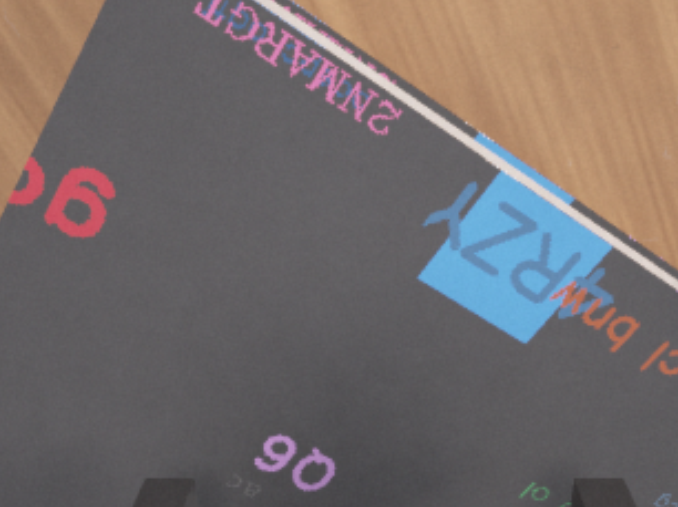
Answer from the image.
- direct distance the point at [508, 29]–the book located at [291, 355] (mm): 80
- direct distance the point at [98, 284]–the point at [399, 52] (mm): 76
- direct distance the point at [623, 193]–the point at [344, 226] (mm): 69
- direct distance the point at [448, 249]–the point at [665, 213] (mm): 60
- depth to the book located at [291, 355] (mm): 142
- the point at [399, 52] range from camera (mm): 143
